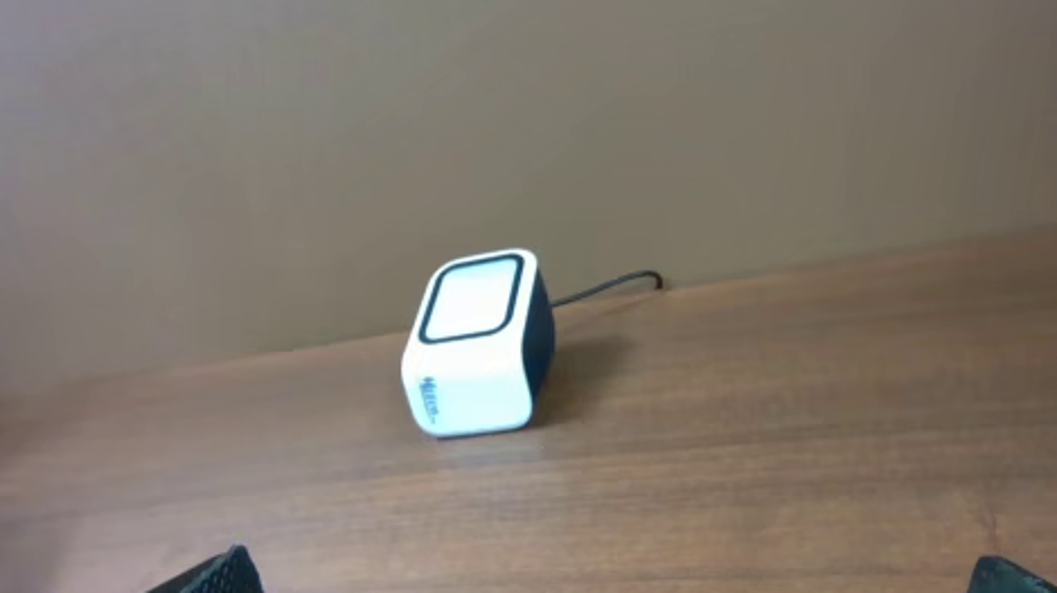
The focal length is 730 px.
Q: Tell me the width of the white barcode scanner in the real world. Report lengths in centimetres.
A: 10.5 centimeters
